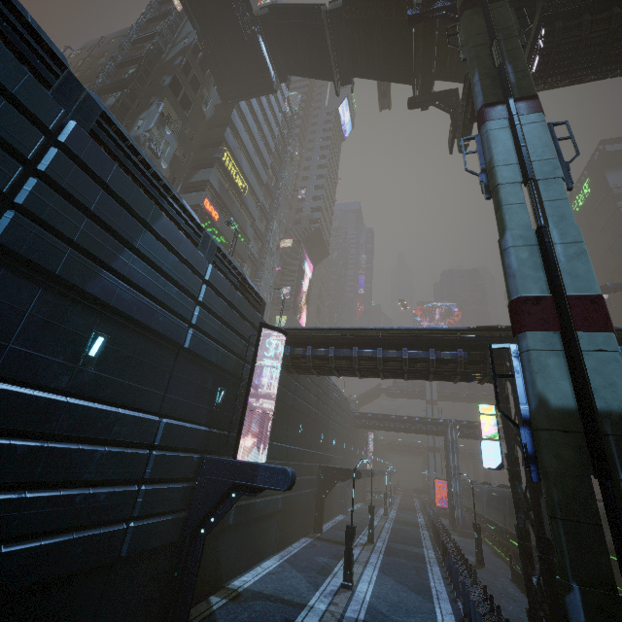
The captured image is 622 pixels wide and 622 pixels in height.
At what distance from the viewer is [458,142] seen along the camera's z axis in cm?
2044

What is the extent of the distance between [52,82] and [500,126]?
14314 millimetres

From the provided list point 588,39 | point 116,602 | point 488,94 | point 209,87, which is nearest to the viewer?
point 116,602

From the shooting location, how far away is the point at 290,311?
5206 centimetres

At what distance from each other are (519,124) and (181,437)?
54.9 feet

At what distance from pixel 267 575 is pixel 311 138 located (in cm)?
7725

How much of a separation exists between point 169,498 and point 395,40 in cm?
3042

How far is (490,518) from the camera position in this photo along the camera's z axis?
2970cm

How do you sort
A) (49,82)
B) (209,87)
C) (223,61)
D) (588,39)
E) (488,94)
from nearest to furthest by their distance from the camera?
(49,82)
(488,94)
(588,39)
(223,61)
(209,87)

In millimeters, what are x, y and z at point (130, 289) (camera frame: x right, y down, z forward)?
(-5108, -620, 8812)

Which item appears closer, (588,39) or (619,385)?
(619,385)

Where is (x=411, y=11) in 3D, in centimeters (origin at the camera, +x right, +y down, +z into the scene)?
(627, -1869, 1939)

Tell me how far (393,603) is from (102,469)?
1394 centimetres

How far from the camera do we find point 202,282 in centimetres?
1228

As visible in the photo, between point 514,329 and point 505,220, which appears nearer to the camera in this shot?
point 514,329

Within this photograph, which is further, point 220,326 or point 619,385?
point 220,326

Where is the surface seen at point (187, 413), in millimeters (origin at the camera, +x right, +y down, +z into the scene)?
(-4504, 3727, 11305)

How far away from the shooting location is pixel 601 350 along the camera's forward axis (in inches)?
309

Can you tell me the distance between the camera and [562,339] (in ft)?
27.2

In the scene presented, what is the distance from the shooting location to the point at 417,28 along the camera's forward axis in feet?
70.9

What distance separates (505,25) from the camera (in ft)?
48.3

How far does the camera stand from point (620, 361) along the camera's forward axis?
7645 mm

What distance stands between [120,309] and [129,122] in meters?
23.3
